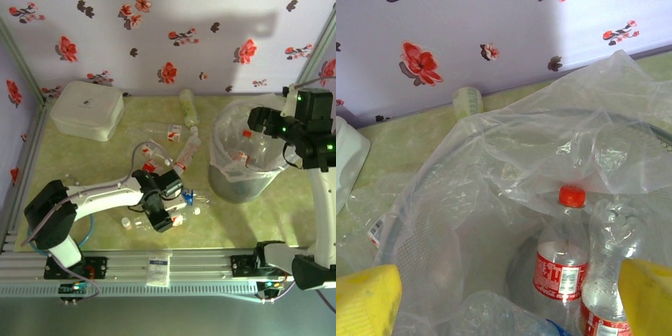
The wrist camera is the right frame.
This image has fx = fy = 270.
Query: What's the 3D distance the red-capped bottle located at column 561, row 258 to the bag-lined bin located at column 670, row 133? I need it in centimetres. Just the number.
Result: 18.3
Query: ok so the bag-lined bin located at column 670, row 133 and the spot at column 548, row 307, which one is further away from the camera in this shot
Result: spot at column 548, row 307
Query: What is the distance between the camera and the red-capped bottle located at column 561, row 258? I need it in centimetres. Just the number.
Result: 31.4
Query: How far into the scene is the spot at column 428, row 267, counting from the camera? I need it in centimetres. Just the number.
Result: 24.4
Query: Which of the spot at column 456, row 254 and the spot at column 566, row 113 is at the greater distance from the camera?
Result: spot at column 456, row 254
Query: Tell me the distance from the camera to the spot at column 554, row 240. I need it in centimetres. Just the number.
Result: 32.8
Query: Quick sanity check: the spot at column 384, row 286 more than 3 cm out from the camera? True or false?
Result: True.
